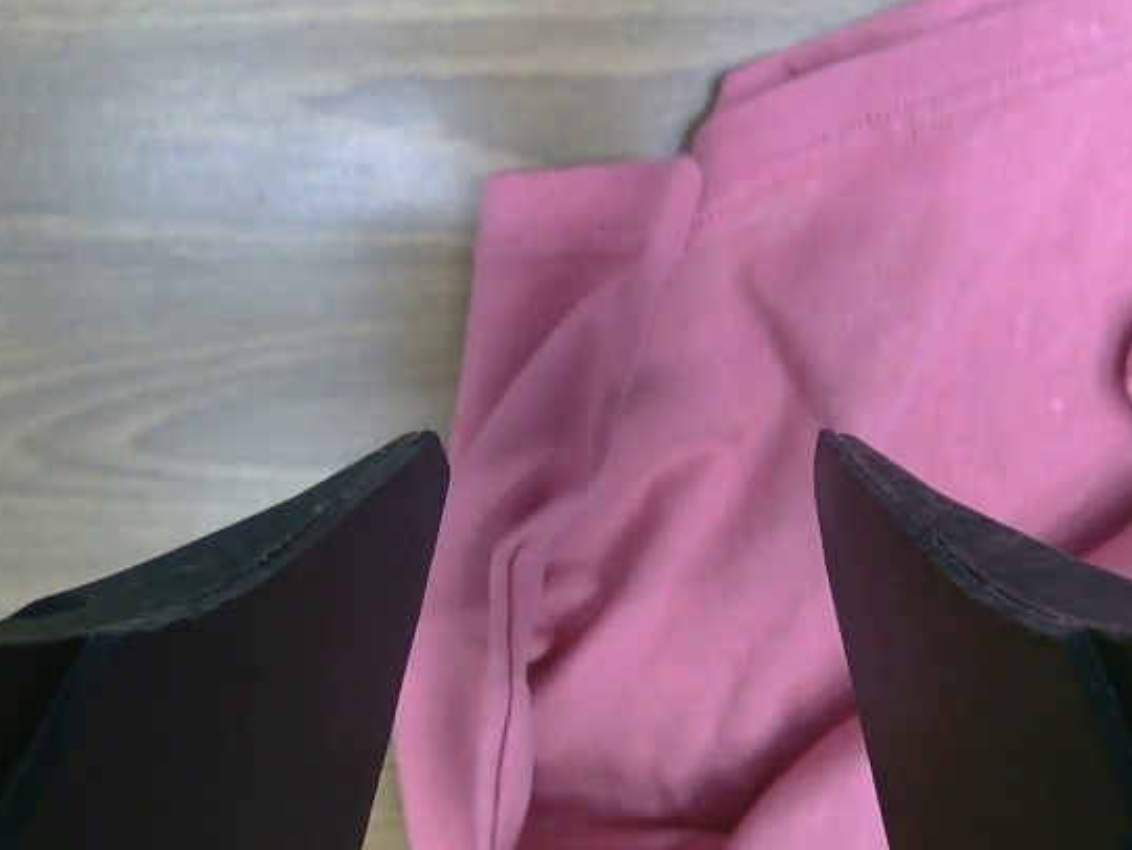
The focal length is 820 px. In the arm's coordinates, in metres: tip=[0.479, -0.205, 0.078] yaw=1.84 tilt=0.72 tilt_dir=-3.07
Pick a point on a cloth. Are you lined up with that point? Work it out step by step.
Cloth: at (997, 231)
Spot straight below the gripper: (603, 394)
Error right in the picture ≈ 0.103 m
Error up in the picture ≈ 0.037 m
Picture right, in the arm's axes = (cos(yaw), sin(yaw)) = (cos(1.84), sin(1.84)) = (-0.266, 0.964)
Picture up, in the arm's axes = (-sin(yaw), cos(yaw)) = (-0.964, -0.266)
Move = error right * picture right + error up * picture up = 0.103 * (-0.266, 0.964) + 0.037 * (-0.964, -0.266) = (-0.063, 0.089) m
New position = tip + move = (0.479, -0.205) + (-0.063, 0.089) = (0.416, -0.116) m
Length of the move = sqrt((-0.063)^2 + 0.089^2) = 0.109 m
Lined up (within 0.02 m)? 0.109 >= 0.02, so no
